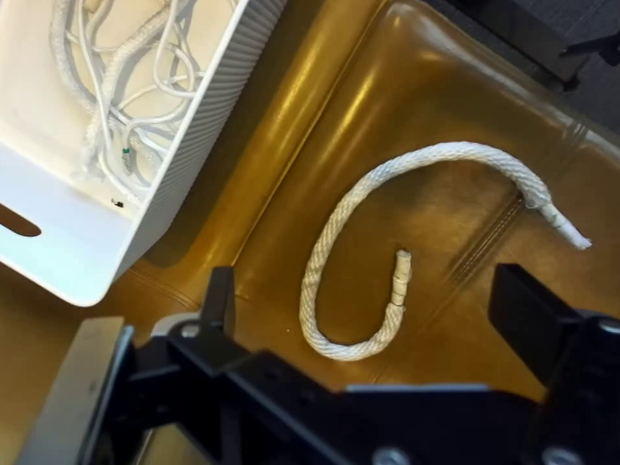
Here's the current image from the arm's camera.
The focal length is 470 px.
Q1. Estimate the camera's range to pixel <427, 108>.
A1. Approximately 18.4 in.

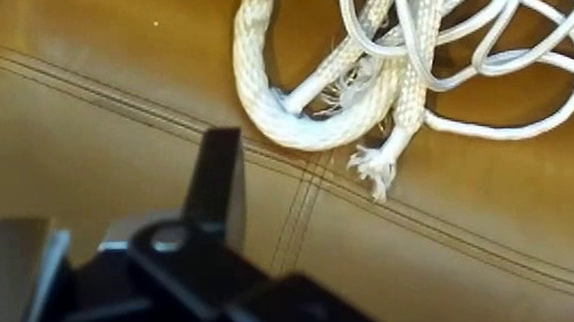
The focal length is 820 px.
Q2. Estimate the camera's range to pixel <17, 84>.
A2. Approximately 18.3 in.

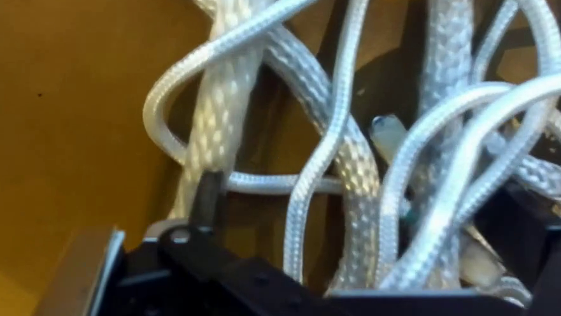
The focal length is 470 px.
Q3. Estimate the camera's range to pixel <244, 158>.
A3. Approximately 6.7 in.

